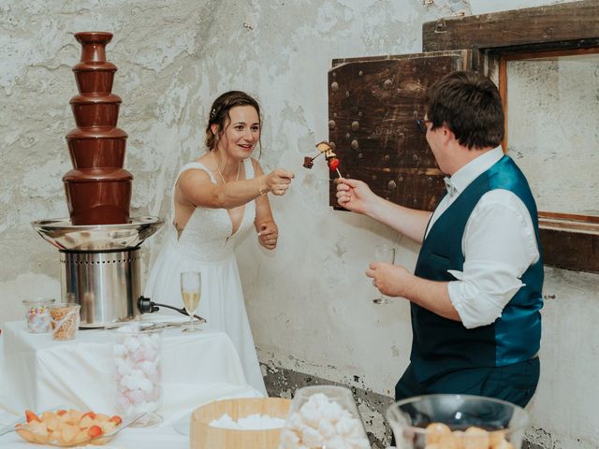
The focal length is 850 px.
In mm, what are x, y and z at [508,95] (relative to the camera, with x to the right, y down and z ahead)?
(903, -556, 3689)

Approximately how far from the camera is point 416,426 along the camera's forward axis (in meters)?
1.58

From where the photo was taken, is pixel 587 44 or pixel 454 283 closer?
pixel 454 283

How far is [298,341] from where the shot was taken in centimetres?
505

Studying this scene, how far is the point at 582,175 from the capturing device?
3516 mm

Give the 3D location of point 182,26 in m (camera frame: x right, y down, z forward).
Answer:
(-0.74, -1.26, 5.43)

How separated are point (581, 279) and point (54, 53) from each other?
3189 mm

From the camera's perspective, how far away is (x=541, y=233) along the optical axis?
11.3 ft

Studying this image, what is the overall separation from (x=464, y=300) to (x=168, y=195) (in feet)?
11.1

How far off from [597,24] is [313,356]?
257 centimetres

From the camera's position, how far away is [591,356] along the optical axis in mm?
3457

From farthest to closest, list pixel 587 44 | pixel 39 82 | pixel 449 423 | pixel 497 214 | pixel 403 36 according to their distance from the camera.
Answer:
1. pixel 39 82
2. pixel 403 36
3. pixel 587 44
4. pixel 497 214
5. pixel 449 423

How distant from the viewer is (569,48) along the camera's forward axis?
129 inches

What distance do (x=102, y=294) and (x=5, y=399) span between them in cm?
47

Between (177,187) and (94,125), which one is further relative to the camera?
(177,187)

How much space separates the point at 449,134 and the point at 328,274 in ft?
6.84

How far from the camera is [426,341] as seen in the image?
2.96m

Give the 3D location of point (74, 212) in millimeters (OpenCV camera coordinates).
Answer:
(-789, -41, 2994)

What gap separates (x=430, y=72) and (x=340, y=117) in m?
0.61

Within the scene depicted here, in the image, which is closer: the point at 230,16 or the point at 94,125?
the point at 94,125

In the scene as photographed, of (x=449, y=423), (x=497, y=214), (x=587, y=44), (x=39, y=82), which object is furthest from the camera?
(x=39, y=82)

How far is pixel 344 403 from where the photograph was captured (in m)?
1.63

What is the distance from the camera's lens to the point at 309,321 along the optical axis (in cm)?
495
